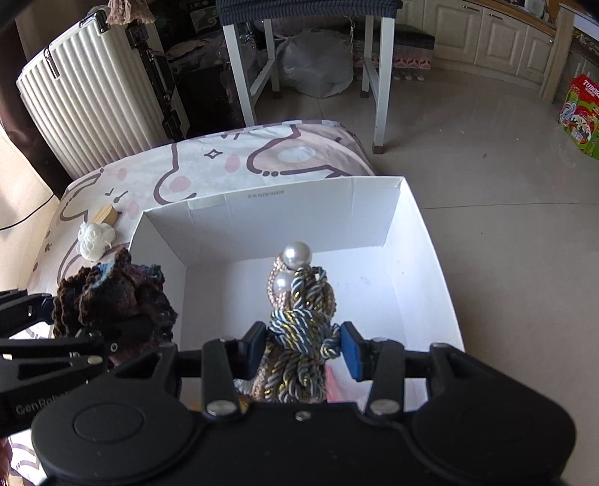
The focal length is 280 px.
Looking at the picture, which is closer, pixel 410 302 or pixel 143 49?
pixel 410 302

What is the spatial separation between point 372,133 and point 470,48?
1.016 meters

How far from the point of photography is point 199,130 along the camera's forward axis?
2.454 ft

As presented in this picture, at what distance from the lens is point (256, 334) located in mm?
120

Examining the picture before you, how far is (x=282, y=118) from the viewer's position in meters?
0.848

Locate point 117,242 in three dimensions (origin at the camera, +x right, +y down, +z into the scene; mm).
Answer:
(-314, -29, 391)

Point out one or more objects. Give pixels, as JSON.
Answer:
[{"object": "cords", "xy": [303, 337]}]

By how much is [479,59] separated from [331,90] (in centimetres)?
98.9

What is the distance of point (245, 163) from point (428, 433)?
0.482m

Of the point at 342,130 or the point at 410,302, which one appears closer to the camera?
the point at 410,302

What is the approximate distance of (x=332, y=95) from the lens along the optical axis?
910 mm

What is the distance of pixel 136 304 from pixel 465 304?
20.75 inches

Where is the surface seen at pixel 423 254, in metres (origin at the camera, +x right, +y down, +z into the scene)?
(0.101, -0.005, 0.224)

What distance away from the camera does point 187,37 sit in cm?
82.8

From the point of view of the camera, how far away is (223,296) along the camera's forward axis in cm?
32.6

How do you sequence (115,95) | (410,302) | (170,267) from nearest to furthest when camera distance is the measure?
1. (410,302)
2. (170,267)
3. (115,95)

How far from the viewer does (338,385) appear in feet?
0.867

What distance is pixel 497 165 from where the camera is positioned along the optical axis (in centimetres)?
67.2
